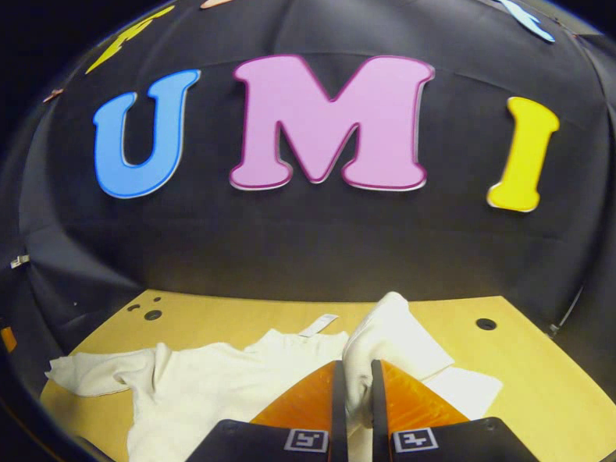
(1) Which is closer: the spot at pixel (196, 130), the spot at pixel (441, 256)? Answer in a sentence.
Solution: Of the spot at pixel (196, 130) and the spot at pixel (441, 256), nearest the camera position is the spot at pixel (196, 130).
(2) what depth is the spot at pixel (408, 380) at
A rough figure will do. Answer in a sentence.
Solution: The distance from the camera to the spot at pixel (408, 380) comes out to 10 centimetres.
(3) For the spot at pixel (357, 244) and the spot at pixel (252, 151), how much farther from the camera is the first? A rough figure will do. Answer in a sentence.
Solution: The difference in camera distance, the spot at pixel (357, 244) minus the spot at pixel (252, 151), is 8 centimetres.
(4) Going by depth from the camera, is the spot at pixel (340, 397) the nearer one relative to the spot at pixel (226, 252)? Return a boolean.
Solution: true
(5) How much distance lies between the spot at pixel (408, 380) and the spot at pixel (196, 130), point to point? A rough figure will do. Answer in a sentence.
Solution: Taking depth into account, the spot at pixel (408, 380) and the spot at pixel (196, 130) are 56 centimetres apart.
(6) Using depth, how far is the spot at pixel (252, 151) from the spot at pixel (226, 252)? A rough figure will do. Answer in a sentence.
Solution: The spot at pixel (252, 151) and the spot at pixel (226, 252) are 27 centimetres apart.
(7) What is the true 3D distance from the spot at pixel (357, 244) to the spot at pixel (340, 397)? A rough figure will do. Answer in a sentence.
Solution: A straight line from the spot at pixel (357, 244) to the spot at pixel (340, 397) would be 47 centimetres long.
